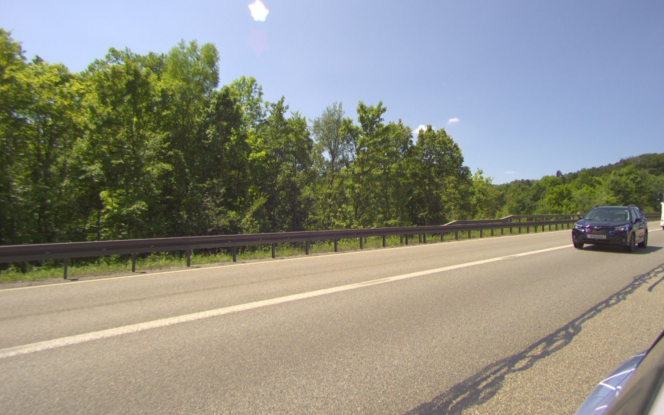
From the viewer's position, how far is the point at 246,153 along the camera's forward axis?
21485 millimetres

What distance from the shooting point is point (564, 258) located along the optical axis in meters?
11.1

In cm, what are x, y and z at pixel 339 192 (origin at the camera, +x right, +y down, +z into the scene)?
(44, -91, 2310)

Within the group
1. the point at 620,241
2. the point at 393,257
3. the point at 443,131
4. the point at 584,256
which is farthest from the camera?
the point at 443,131

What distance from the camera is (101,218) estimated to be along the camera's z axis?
61.9 feet

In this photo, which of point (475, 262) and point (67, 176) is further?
point (67, 176)

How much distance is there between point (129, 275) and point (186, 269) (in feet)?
4.04

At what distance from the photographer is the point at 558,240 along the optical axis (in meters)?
17.1

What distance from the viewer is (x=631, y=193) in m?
63.6

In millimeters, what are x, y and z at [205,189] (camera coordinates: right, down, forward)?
(-6759, -919, 19074)

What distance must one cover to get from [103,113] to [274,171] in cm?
1100

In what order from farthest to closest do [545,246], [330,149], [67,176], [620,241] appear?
1. [330,149]
2. [67,176]
3. [545,246]
4. [620,241]

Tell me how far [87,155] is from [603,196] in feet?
237

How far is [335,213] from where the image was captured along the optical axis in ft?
80.4

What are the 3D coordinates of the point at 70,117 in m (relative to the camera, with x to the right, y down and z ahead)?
(-12.60, -4.17, 16.92)

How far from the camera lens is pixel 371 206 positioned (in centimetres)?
2204

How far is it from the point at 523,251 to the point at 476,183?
914 inches

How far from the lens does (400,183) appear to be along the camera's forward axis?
33.1 m

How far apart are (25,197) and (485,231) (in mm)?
22728

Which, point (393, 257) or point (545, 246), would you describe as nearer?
point (393, 257)

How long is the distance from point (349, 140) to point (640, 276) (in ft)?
57.3

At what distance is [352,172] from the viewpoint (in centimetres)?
2264

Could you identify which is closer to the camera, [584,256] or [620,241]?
[584,256]
